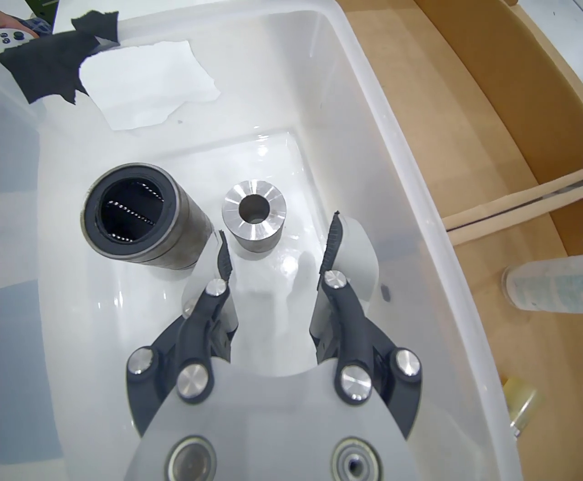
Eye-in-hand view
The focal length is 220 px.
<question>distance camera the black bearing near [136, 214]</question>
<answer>Approx. 13.2 cm</answer>
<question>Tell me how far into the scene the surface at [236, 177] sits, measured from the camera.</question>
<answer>Approx. 19.0 cm</answer>
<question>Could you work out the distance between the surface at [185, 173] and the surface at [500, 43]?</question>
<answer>Approx. 33.6 cm</answer>
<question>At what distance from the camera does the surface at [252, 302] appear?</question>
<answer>Approx. 16.7 cm</answer>
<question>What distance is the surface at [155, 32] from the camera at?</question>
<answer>Approx. 10.5 cm</answer>
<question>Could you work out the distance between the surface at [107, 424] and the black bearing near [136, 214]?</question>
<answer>Approx. 15.1 cm</answer>
